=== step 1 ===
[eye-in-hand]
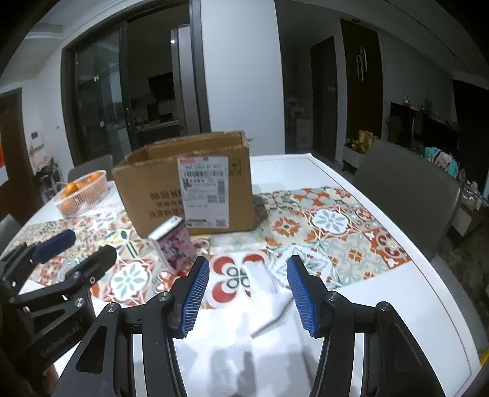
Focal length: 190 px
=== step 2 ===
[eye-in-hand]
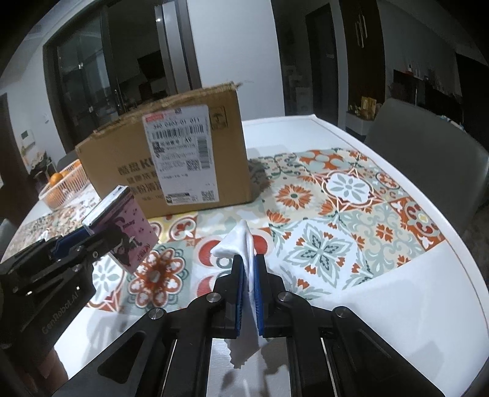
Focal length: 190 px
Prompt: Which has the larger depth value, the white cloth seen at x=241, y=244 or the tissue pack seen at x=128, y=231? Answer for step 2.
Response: tissue pack

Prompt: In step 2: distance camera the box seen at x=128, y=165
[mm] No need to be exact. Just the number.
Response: 196

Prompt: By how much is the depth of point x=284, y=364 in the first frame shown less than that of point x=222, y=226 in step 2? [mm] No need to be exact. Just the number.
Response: 89

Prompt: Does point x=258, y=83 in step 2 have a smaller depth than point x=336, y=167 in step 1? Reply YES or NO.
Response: YES

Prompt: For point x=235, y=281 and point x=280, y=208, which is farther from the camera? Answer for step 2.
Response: point x=280, y=208

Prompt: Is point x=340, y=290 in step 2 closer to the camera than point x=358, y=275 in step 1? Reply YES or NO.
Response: YES

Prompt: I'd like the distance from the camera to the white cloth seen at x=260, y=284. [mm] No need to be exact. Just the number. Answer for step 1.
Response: 210

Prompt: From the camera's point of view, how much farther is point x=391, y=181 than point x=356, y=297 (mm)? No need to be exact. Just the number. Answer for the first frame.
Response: 183

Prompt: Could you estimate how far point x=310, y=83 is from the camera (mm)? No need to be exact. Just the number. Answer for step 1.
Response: 2754

